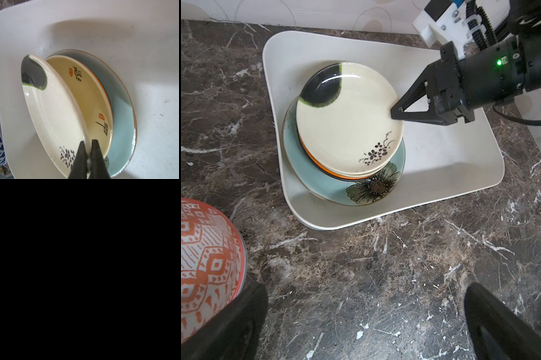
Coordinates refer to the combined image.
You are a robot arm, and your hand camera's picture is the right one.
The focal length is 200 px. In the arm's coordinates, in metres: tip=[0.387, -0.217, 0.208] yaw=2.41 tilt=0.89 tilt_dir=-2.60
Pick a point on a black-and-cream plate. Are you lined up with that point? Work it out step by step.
Black-and-cream plate: pixel (348, 118)
Where the gripper would land if lowered straight down: (312, 275)
Error right in the picture ≈ 0.030 m
Error up in the picture ≈ 0.206 m
Picture right, in the arm's axes = (cos(yaw), sin(yaw)) = (cos(2.41), sin(2.41)) = (-0.744, 0.668)
Picture up, in the arm's axes = (-sin(yaw), cos(yaw)) = (-0.668, -0.744)
Move = error right · picture right + error up · picture up = 0.030 · (-0.744, 0.668) + 0.206 · (-0.668, -0.744) = (-0.160, -0.133) m
Target = tip + move = (0.387, -0.217) + (-0.160, -0.133) = (0.227, -0.350) m
Length of the move = √((-0.160)² + (-0.133)²) = 0.208 m
Lined up (within 0.02 m)? 0.208 ≥ 0.02, so no
